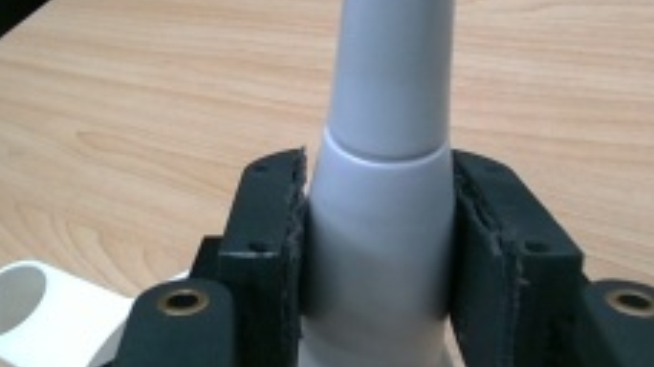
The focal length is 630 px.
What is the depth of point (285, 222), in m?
0.08
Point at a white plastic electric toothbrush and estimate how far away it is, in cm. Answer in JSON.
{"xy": [382, 179], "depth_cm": 8.2}
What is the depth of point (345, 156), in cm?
8.3
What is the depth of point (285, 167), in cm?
9.6
